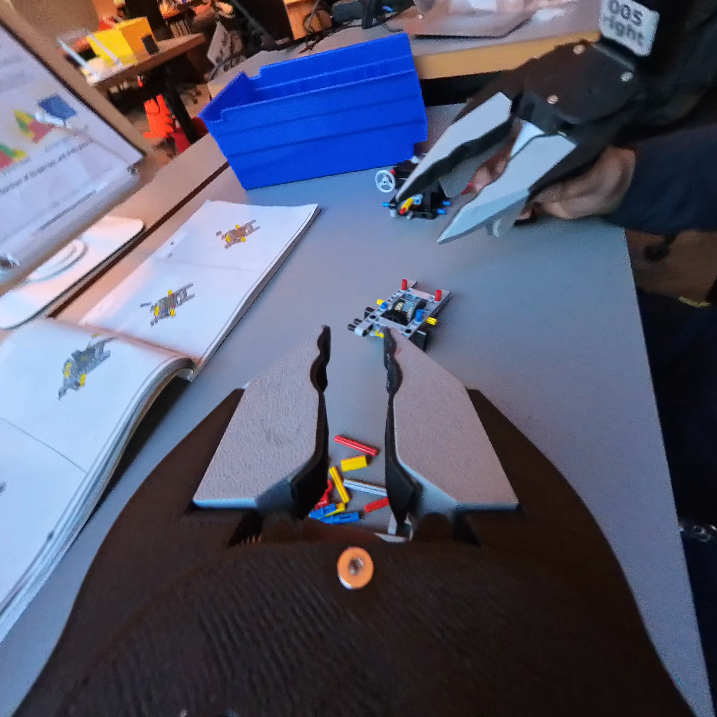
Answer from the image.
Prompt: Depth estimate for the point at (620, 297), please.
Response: About 24 cm.

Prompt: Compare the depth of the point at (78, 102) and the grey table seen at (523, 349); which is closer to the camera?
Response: The grey table seen at (523, 349).

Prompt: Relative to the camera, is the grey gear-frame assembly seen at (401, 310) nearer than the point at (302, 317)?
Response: Yes.

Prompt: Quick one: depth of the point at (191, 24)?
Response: About 366 cm.

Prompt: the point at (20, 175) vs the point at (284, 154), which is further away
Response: The point at (284, 154).

